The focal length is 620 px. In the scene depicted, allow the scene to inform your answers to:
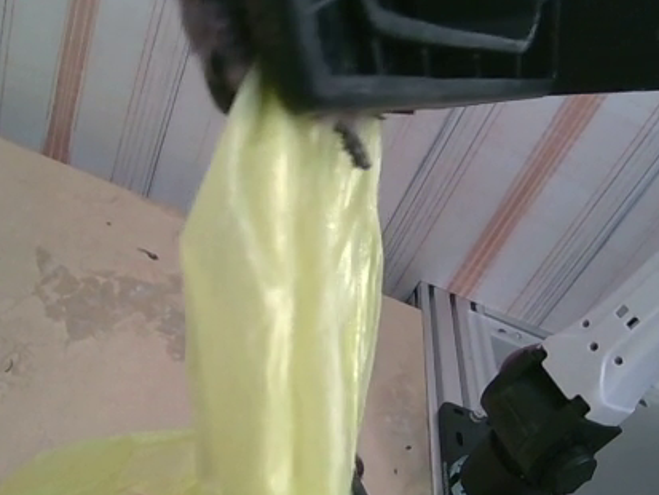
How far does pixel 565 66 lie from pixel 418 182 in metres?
0.62

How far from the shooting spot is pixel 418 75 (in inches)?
3.19

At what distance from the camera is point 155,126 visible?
0.72m

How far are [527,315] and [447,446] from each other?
30.3 cm

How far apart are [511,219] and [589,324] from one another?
317 millimetres

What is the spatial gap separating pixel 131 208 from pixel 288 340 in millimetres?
628

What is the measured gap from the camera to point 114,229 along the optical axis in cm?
62.4

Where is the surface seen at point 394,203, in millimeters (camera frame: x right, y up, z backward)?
(77, 51, -743)

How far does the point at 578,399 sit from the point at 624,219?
0.38 meters

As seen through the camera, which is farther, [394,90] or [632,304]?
[632,304]

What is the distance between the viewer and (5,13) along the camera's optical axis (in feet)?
2.18

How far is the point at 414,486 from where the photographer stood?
513 millimetres

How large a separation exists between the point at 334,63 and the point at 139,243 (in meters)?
0.59

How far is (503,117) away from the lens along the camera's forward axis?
0.68m

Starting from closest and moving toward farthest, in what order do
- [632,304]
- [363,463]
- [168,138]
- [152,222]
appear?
[632,304] → [363,463] → [152,222] → [168,138]

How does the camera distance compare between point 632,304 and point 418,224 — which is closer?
point 632,304

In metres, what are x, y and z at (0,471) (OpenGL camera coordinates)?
(-0.208, -0.142, -0.379)

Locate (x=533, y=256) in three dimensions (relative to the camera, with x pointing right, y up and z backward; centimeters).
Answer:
(24.8, -1.1, -76.5)

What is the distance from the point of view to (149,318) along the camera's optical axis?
0.54 m

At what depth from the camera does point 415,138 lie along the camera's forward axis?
0.70m

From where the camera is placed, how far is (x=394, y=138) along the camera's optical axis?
0.70 m

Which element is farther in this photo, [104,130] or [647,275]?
[104,130]

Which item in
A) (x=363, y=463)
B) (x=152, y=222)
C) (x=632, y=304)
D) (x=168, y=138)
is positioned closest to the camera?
(x=632, y=304)
